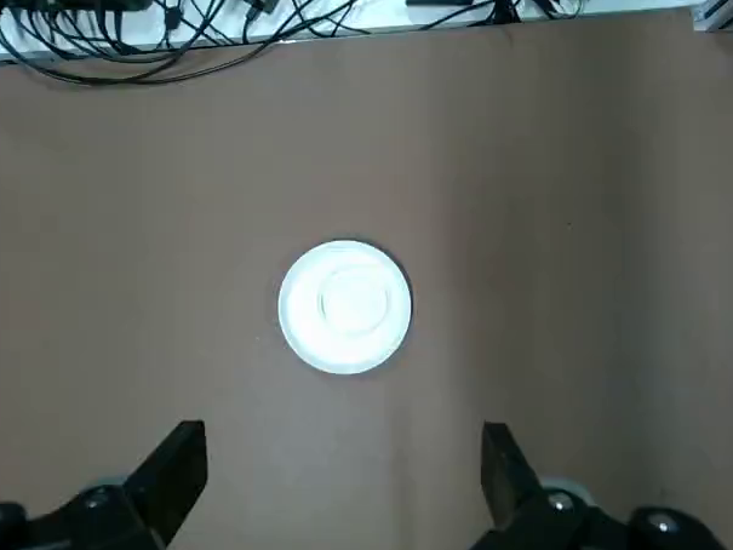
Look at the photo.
Depth to point 131,198, please. Answer in inches.

27.2 inches

Checking: how far is point 32,265 from my camera right now? Answer in inches.

27.3 inches

Point 343,376 is how far from the camera? Answer in inches.

26.1 inches

how about point 692,506, is it farther than 50 inches from the camera
(Y/N)

N

